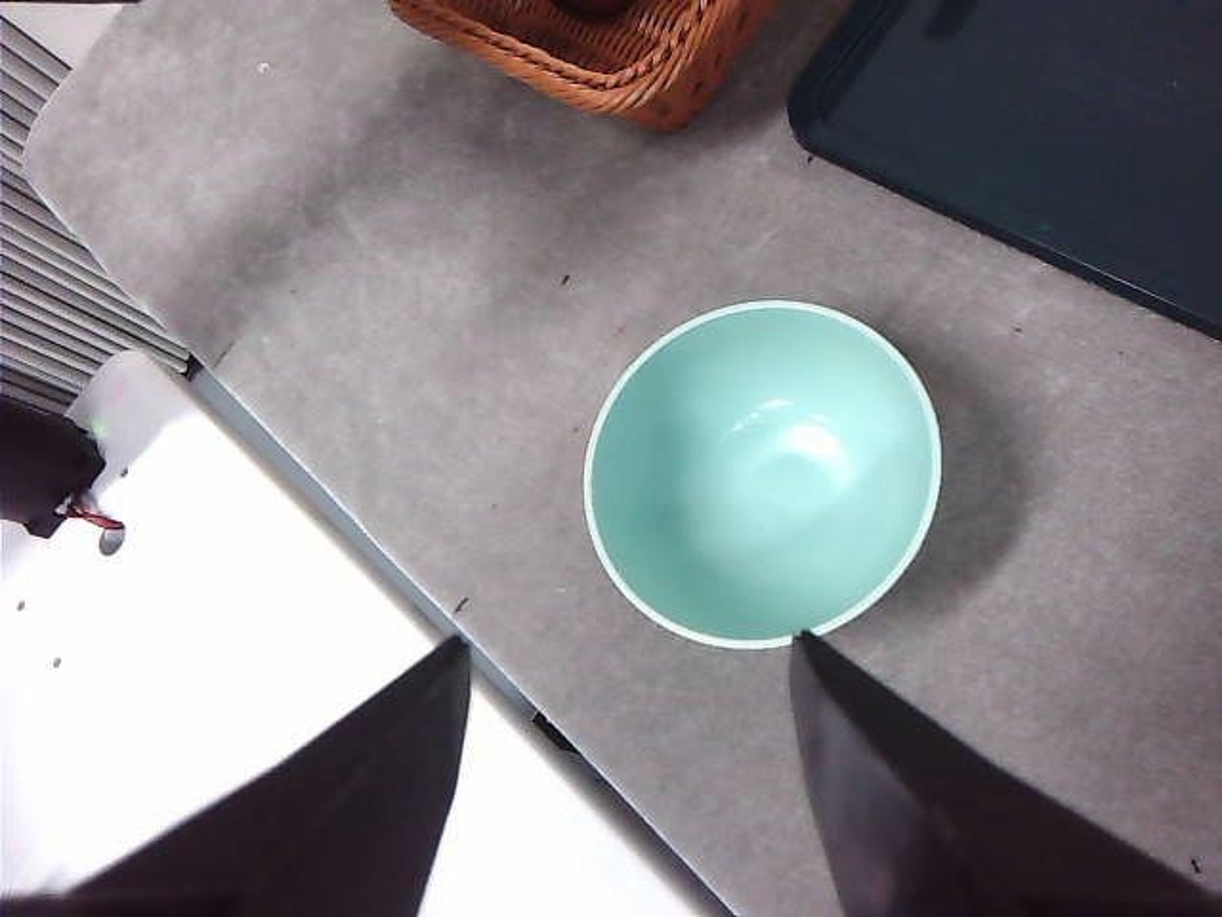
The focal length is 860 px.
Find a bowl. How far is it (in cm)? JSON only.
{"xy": [764, 469], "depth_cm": 33.6}
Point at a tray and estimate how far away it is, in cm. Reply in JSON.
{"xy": [1032, 134], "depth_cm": 33.6}
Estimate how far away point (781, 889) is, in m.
0.29
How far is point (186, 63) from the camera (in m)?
0.59
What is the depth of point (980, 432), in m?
0.32
